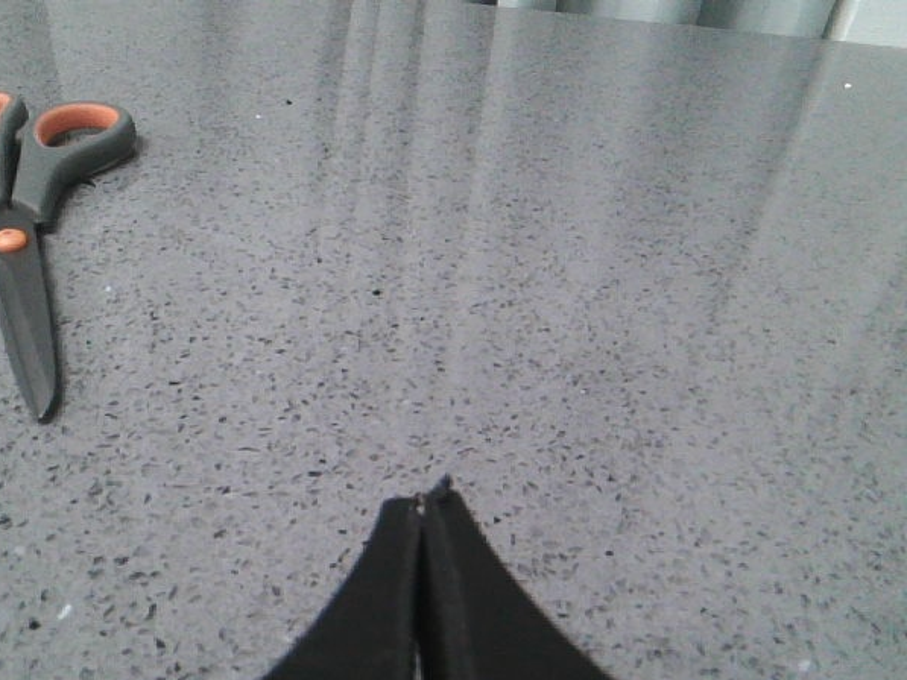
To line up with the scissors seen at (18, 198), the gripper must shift left.
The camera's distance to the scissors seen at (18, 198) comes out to 25.3 cm.
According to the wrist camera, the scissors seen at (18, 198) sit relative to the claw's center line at 3.0 cm up.
